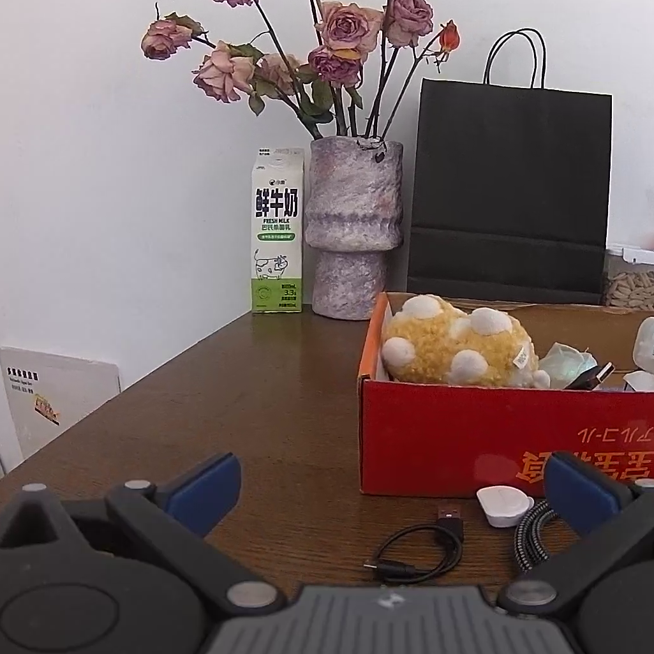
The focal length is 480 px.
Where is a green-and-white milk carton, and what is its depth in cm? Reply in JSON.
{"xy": [276, 230], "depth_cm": 62.5}
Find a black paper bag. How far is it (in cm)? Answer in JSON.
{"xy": [512, 191], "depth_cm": 56.5}
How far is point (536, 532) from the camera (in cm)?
21.3
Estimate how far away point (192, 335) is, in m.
0.787
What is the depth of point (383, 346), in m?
0.303
